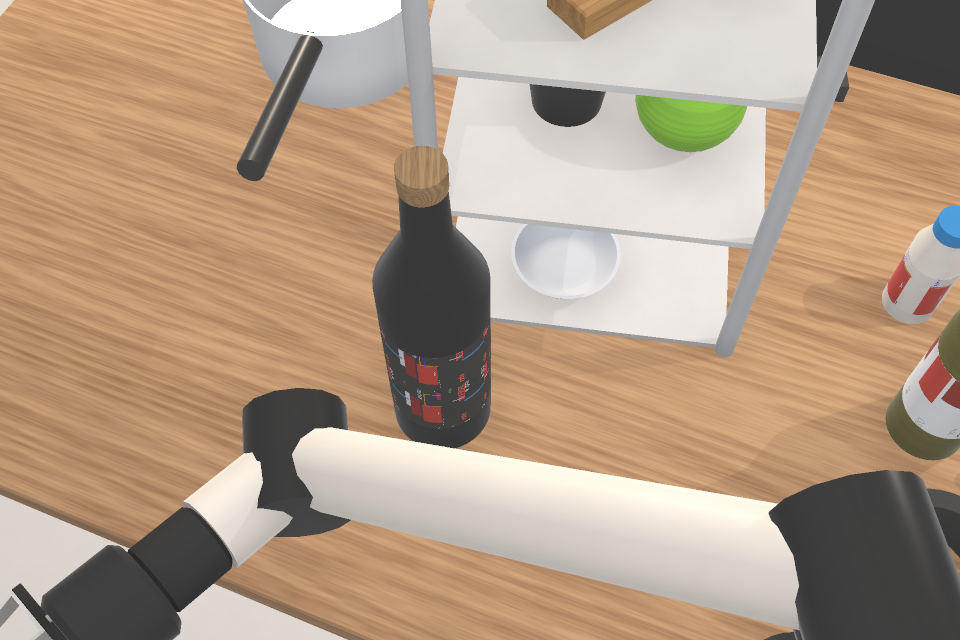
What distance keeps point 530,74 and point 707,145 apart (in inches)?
7.01

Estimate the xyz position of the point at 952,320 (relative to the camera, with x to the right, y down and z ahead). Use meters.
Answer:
(0.319, 0.000, 0.726)

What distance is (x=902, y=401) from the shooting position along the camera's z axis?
0.806 m

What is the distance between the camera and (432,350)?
27.30 inches

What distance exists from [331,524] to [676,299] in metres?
0.359

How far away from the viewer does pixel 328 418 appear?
684mm

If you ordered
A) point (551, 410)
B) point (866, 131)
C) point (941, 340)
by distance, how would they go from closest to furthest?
point (941, 340)
point (551, 410)
point (866, 131)

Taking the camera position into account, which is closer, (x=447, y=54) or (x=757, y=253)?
(x=447, y=54)

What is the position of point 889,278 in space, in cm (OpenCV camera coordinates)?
(34.6, -3.5, 90.7)

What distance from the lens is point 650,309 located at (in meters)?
0.887

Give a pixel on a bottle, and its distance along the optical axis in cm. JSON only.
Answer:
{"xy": [434, 310], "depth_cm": 66.2}

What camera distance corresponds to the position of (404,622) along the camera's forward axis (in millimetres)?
765

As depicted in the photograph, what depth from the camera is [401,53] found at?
3.221 feet

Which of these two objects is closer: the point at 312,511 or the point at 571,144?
the point at 312,511

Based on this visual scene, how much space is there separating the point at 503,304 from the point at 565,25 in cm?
28.9

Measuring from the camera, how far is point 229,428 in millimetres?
843

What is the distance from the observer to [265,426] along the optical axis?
26.52 inches

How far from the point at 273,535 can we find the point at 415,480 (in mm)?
129
